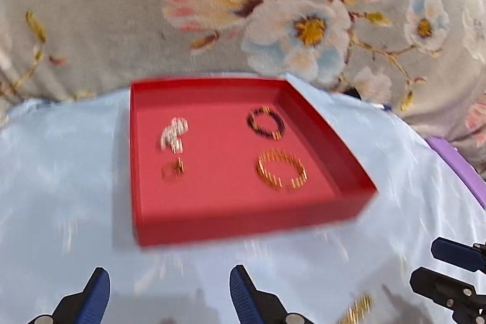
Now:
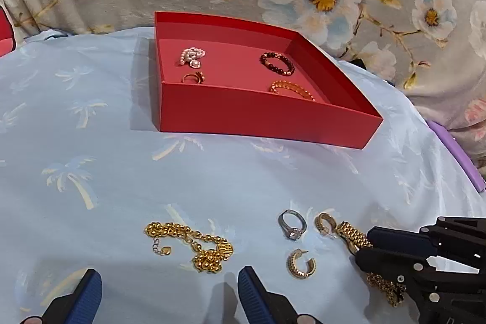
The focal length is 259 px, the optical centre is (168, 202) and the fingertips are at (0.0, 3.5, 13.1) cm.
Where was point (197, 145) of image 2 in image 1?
[178, 268]
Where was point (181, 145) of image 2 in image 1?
[161, 269]
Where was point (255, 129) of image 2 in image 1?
[240, 228]
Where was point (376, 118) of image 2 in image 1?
[370, 194]
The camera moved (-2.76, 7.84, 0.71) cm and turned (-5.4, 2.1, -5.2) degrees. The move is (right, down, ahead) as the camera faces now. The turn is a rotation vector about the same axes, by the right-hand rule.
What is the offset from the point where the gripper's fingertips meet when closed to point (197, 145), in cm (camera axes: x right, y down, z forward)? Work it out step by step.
Match in image 1: (178, 268)
Lens distortion: small
Without the rotation = (178, 268) rotated by (5.4, -2.1, 5.2) degrees = (164, 243)
Shift in y = 243 − 145 = 98 px
Pixels from centre = 243 − 202 = 41 px
Depth = (focal length × move down − pixels from centre × move ahead) ÷ shift = (259 × 7.84 − 41 × 0.71) ÷ 98 = (2030.56 − 29.11) ÷ 98 = 2001.45 ÷ 98 = 20.4 cm
Right of the camera ≈ 2.4 cm
Down from the camera ≈ -4.6 cm
Offset = (right, down, depth) − fingertips = (2.4, -4.6, 20.4) − (0.0, 3.5, 13.1) = (2.4, -8.1, 7.3) cm
Would closing now pinch that exact spot? no
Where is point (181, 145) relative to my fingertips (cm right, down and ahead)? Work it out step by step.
Match in image 1: (161, 269)
Lens distortion: small
Without the rotation = (161, 269) rotated by (5.4, -2.1, 5.2) degrees = (147, 242)
Shift in y = 242 − 145 = 97 px
Pixels from centre = 242 − 202 = 40 px
Depth = (focal length × move down − pixels from centre × move ahead) ÷ shift = (259 × 7.84 − 40 × 0.71) ÷ 97 = (2030.56 − 28.4) ÷ 97 = 2002.16 ÷ 97 = 20.6 cm
Right of the camera = (x − centre x) × depth ÷ focal length = (181 − 168) × 20.6 ÷ 259 = 1.0 cm
Down from the camera = (y − centre y) × depth ÷ focal length = (145 − 202) × 20.6 ÷ 259 = -4.5 cm
Offset = (right, down, depth) − fingertips = (1.0, -4.5, 20.6) − (0.0, 3.5, 13.1) = (1.0, -8.0, 7.5) cm
Would closing now pinch that exact spot? no
